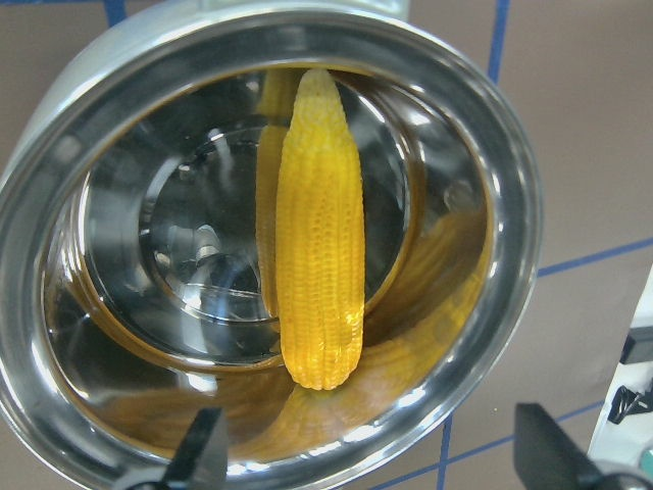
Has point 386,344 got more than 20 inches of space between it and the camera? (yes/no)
No
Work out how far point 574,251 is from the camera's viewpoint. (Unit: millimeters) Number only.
438
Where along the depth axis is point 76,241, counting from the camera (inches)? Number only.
9.2
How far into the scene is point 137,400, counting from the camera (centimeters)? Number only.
24.2
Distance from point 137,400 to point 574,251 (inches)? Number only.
15.2
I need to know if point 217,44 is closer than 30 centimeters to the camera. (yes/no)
Yes
